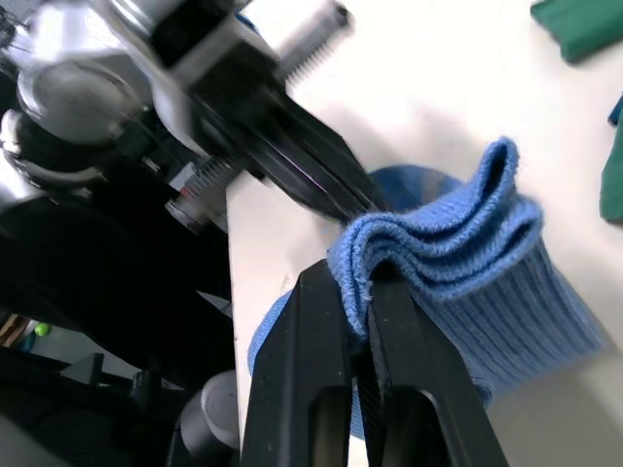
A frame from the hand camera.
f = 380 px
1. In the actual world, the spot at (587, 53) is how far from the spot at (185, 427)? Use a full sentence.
distance from the spot at (587, 53) to the spot at (185, 427) is roughly 41.5 centimetres
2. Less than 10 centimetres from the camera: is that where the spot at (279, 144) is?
No
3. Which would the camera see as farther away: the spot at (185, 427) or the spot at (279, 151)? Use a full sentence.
In terms of distance to the camera, between the spot at (185, 427) and the spot at (279, 151) the larger belongs to the spot at (185, 427).
